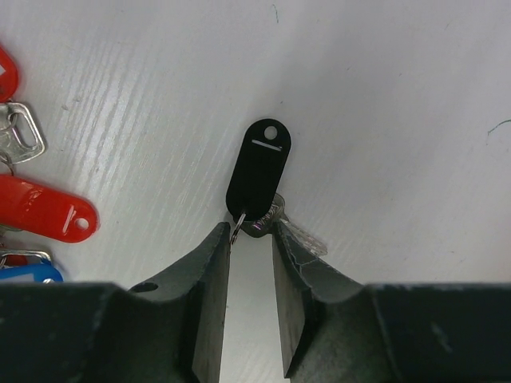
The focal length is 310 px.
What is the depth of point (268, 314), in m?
0.17
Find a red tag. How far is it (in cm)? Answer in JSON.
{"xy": [37, 209], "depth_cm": 13.6}
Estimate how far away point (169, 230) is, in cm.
14.9
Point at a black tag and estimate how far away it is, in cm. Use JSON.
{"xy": [267, 141], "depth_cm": 14.4}
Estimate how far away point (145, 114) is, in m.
0.14
